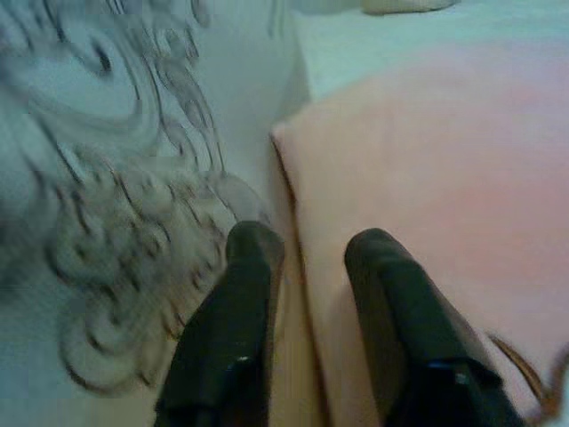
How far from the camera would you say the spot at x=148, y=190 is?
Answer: about 0.109 m
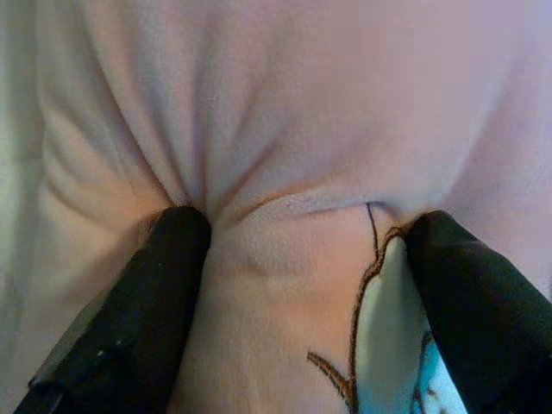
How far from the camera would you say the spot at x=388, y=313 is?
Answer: about 0.083 m
